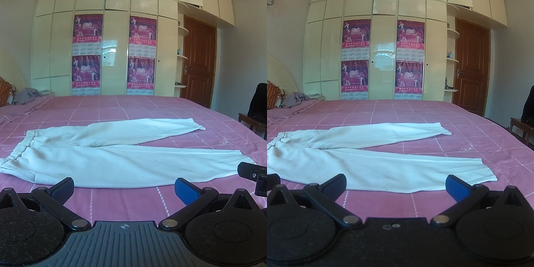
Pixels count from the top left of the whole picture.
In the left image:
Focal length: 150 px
Q1. 720 mm: is the surface at (x=142, y=188) farther than that from the camera?
A1. no

Q2. What's the length of the vector from the grey cloth at (x=26, y=95) to the brown door at (x=199, y=61), in millimetres? Digits only.
A2. 2941

Q3. Quick one: depth of the brown door at (x=199, y=61), in millimetres? Digits only.
A3. 2639

Q4. farther from camera: the surface at (x=178, y=208) than the surface at (x=129, y=27)?
A4. no

